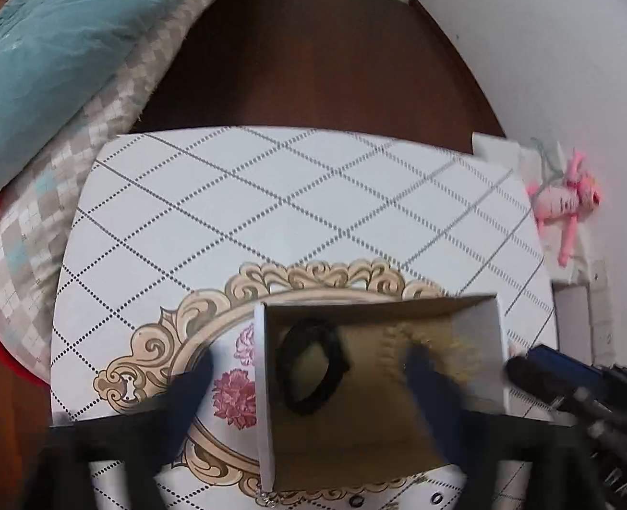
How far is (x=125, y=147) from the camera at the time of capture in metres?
0.272

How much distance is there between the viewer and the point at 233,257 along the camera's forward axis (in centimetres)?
24.8

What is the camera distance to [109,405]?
0.611 feet

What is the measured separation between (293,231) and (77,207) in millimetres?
240

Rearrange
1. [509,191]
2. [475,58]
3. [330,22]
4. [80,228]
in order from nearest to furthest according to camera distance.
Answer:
1. [80,228]
2. [509,191]
3. [475,58]
4. [330,22]

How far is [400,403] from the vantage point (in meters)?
0.222

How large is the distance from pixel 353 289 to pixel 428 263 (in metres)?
0.082

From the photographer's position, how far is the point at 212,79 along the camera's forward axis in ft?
2.974

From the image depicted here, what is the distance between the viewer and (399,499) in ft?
0.627

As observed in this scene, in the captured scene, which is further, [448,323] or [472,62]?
[472,62]

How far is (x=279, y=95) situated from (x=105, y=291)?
906 mm

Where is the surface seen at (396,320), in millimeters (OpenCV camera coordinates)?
(71, 55, 240)

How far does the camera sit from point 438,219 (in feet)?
0.949

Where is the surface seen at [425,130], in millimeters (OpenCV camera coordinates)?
(407, -455, 957)

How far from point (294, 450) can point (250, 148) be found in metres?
0.285

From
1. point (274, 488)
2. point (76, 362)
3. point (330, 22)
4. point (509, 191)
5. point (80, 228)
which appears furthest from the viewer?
point (330, 22)

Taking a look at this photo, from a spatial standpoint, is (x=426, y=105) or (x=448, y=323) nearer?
(x=448, y=323)

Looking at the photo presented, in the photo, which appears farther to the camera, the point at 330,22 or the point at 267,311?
the point at 330,22

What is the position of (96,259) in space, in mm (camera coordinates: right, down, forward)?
(-208, 2, 227)

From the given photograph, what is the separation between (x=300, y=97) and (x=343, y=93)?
16.4cm

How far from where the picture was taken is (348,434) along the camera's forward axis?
0.687 feet

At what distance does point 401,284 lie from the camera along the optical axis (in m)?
0.260

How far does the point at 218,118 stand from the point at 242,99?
0.388 feet
